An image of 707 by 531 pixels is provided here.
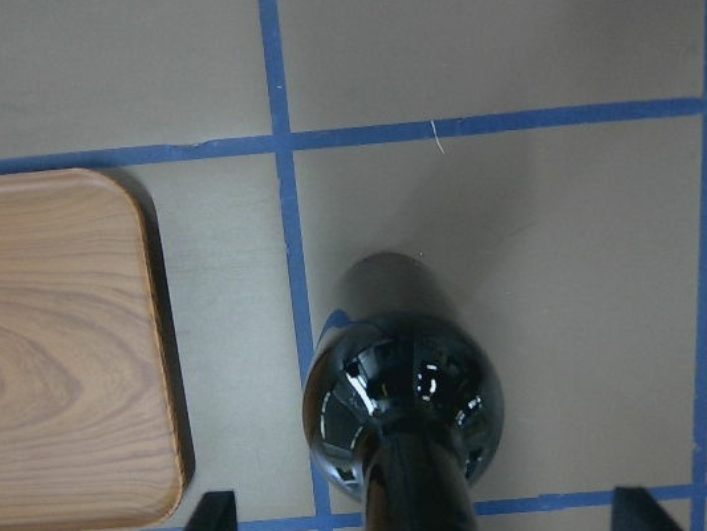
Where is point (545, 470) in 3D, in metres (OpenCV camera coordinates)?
(0.122, 0.130, 0.383)

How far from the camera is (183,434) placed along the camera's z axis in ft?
1.26

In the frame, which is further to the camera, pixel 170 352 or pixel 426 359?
pixel 170 352

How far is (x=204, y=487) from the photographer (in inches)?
15.44

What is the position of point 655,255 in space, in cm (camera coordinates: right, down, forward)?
(17.8, -0.6, 35.6)

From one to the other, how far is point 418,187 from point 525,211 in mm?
64

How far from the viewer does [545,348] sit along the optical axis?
14.51 inches

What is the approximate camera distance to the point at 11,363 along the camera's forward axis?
37.8 cm

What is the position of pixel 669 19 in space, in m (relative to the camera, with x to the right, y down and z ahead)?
(0.172, -0.135, 0.332)

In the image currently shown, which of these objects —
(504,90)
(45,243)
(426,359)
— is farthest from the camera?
(45,243)

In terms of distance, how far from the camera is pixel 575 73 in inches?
13.33

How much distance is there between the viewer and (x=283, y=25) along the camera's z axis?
339 mm

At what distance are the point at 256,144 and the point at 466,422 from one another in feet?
0.71

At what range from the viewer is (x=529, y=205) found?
35.3cm

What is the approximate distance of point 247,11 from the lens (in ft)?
1.11

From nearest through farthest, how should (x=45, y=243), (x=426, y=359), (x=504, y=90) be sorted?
(x=426, y=359) → (x=504, y=90) → (x=45, y=243)

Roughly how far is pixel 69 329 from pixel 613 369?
33.0 centimetres

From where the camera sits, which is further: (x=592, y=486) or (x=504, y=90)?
(x=592, y=486)

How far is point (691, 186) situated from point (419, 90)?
0.17 meters

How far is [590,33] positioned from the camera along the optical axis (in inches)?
13.16

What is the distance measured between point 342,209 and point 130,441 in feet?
0.65

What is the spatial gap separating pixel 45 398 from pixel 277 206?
18.8 cm

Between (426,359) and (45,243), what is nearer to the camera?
(426,359)
